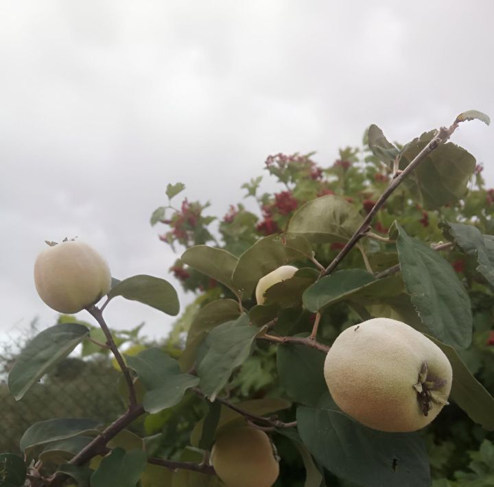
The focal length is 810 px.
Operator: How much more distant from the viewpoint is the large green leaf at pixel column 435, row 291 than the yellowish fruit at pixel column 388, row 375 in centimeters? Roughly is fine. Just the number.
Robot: 8
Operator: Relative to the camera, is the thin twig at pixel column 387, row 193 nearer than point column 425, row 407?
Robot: no
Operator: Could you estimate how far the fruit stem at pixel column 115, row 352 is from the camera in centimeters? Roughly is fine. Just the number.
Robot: 59
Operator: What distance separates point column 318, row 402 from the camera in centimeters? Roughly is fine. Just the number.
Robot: 58
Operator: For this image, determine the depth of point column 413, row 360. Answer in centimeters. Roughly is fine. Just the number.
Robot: 47
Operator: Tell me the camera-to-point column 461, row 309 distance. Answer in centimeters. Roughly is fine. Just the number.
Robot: 54
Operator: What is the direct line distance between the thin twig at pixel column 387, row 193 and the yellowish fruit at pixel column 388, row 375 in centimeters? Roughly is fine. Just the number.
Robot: 16
